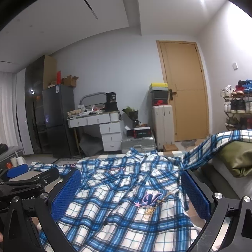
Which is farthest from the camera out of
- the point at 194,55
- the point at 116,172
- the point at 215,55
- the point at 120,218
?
the point at 194,55

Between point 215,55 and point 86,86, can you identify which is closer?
point 215,55

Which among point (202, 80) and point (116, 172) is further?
point (202, 80)

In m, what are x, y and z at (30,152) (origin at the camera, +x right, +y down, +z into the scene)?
(-2.439, 0.623, 2.267)

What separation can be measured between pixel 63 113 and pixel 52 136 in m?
0.511

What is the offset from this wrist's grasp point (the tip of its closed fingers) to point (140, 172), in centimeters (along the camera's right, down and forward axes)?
(5.9, 17.4, 41.5)

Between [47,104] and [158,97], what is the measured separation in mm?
1996

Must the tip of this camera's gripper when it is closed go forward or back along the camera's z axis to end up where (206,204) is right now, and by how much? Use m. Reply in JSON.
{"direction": "back", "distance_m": 0.067}

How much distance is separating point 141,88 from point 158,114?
2.309ft

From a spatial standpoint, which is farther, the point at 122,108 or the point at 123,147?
the point at 122,108

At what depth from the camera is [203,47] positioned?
5.491 feet

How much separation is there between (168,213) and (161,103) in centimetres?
171.3

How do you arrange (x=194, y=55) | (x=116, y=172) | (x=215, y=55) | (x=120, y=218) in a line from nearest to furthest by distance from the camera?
(x=120, y=218) → (x=116, y=172) → (x=215, y=55) → (x=194, y=55)

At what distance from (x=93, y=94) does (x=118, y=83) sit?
0.530 m

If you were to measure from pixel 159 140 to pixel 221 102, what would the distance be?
130.2cm

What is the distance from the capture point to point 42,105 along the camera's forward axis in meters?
2.012

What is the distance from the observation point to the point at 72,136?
2090mm

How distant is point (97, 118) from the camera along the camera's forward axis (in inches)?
73.52

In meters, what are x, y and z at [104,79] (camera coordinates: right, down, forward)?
(-0.430, -0.901, 2.199)

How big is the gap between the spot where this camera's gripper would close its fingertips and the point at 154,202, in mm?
285

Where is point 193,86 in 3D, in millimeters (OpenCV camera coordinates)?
(1287, -779, 1957)

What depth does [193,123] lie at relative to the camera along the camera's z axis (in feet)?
6.780

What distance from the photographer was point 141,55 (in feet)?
6.638

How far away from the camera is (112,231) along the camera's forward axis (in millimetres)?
215

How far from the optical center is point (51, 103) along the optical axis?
1.894m

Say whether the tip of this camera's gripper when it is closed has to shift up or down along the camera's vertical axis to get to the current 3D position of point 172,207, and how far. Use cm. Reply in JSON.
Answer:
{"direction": "down", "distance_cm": 16.3}

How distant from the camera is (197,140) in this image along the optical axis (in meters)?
2.027
